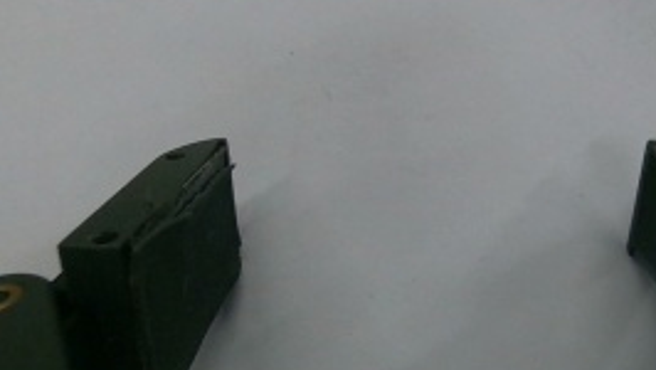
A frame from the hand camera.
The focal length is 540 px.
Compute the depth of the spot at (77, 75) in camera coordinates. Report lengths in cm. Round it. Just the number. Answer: 13
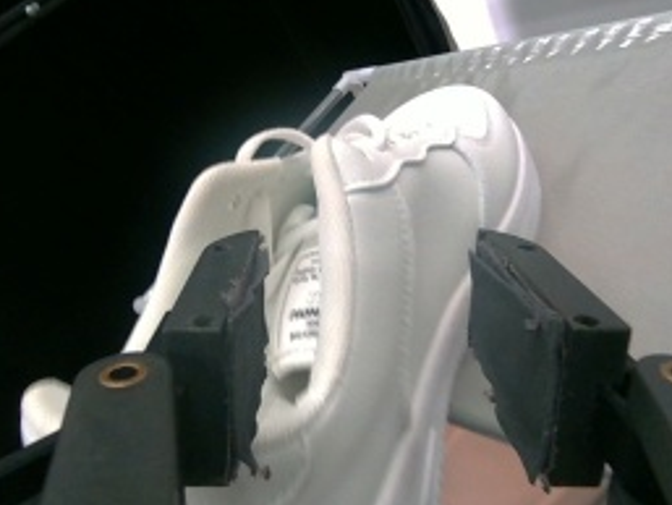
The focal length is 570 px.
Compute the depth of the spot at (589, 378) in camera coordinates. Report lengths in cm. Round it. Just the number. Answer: 8
